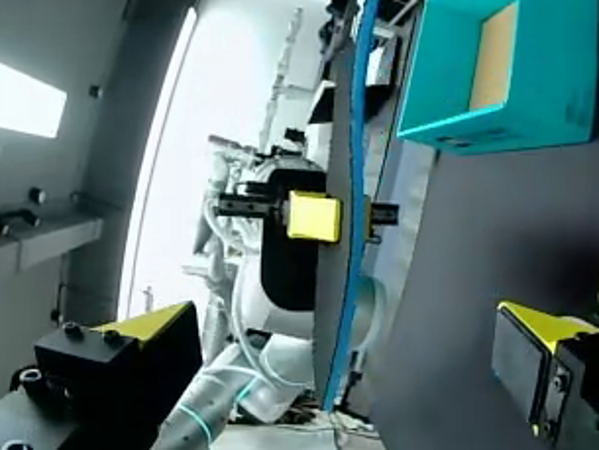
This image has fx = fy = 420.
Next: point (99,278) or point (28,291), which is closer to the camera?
point (28,291)

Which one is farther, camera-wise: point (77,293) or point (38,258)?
point (77,293)

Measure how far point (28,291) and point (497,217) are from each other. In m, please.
4.76

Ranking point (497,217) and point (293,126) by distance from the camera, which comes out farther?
point (293,126)

